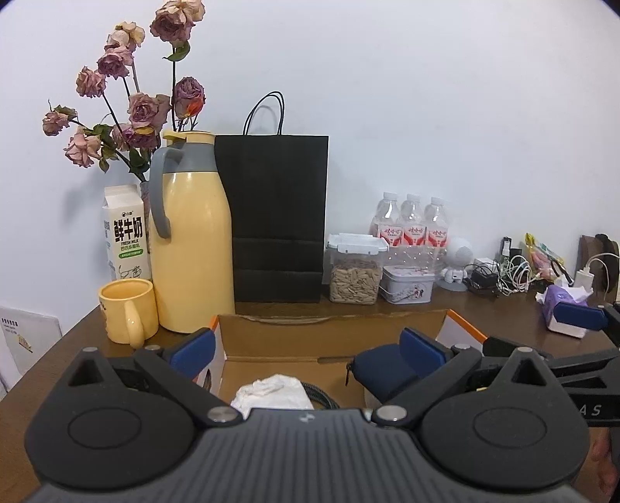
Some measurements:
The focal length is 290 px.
depth margin the counter at (x=504, y=321) over the cardboard box at (x=333, y=329): 12.0 cm
the point at (x=408, y=283) vs the point at (x=124, y=390) nearer: The point at (x=124, y=390)
the counter at (x=504, y=321) distance from the cardboard box at (x=333, y=329): 39.4 cm
the point at (x=510, y=370) distance from lens: 6.9 cm
est. distance the point at (x=124, y=390) to the point at (x=219, y=110): 64.8 cm
viewer distance to the point at (x=517, y=161): 66.1 cm
